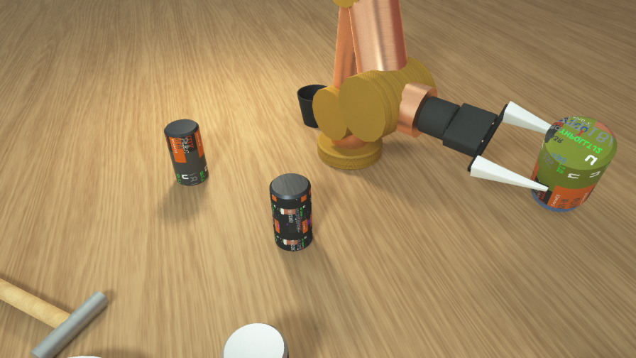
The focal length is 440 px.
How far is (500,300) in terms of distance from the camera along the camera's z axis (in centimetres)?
66.5

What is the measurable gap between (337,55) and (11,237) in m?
0.68

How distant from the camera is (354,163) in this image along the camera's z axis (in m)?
0.92

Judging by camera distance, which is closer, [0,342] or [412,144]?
[0,342]

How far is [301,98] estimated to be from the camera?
103.1cm

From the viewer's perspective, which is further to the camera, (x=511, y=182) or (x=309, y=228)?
(x=309, y=228)

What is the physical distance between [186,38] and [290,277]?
119.0 centimetres

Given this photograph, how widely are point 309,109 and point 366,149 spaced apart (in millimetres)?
191

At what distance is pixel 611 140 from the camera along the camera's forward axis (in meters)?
0.53

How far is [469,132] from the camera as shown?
0.65 m

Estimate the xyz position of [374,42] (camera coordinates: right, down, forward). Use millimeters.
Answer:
(89, -213, 694)

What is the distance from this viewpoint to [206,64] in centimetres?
140.0

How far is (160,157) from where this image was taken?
0.99 meters

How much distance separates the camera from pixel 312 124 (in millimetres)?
1070

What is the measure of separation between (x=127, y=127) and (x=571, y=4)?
1.79 meters

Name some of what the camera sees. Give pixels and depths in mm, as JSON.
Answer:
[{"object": "jar", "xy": [572, 162], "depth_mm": 534}, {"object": "can", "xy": [292, 211], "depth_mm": 692}]

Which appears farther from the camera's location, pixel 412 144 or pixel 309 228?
pixel 412 144

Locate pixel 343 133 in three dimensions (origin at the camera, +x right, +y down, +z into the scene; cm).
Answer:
(5.0, -8.9, 87.8)
